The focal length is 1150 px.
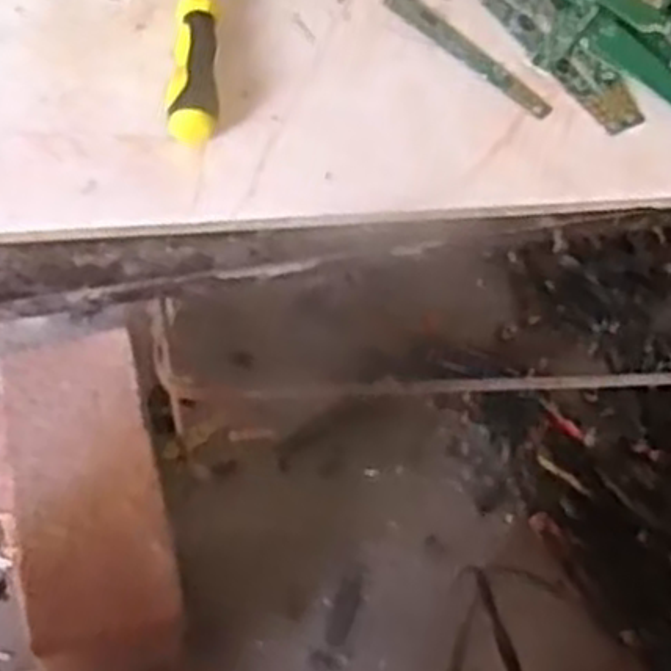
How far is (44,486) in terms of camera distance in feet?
2.583

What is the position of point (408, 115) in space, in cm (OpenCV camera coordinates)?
(3.3, -9.9, 51.1)

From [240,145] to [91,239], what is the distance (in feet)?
0.249

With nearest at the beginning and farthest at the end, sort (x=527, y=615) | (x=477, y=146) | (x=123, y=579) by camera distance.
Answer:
(x=477, y=146) < (x=123, y=579) < (x=527, y=615)

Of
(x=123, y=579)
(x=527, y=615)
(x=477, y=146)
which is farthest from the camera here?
(x=527, y=615)

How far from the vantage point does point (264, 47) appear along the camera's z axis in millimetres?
525

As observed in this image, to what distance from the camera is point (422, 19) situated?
1.756ft

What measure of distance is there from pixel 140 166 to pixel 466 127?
14.4 cm

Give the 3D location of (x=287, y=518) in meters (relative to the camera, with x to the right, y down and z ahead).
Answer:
(-0.036, 0.139, 0.890)

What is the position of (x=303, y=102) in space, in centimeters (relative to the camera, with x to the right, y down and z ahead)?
(-1.4, -10.4, 51.3)

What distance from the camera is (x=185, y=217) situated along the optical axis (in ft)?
1.591

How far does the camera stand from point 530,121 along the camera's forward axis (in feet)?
1.682

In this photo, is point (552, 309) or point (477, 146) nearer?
point (477, 146)

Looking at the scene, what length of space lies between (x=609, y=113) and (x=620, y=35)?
3.9cm

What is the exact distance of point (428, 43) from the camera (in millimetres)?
529

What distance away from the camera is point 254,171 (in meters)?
0.497

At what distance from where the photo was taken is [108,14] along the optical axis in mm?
528

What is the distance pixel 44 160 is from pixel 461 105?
18.4cm

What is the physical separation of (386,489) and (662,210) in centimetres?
43.4

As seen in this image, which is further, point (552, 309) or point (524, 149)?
point (552, 309)

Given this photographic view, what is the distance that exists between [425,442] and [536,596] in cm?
14.2

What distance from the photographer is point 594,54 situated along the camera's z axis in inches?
20.59

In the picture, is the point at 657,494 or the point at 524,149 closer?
the point at 524,149
